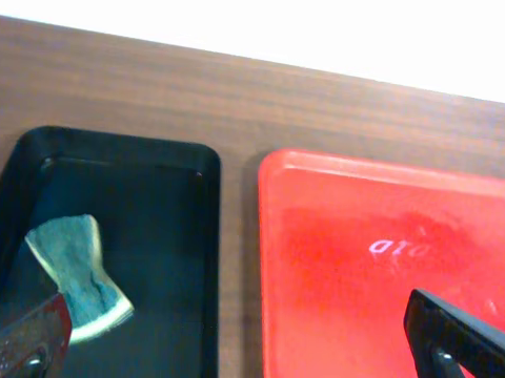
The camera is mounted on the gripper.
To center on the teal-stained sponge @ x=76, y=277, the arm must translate left.
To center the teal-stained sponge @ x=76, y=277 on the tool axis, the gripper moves 5 in to the left and 4 in down.
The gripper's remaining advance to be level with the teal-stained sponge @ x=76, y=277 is 5 in.
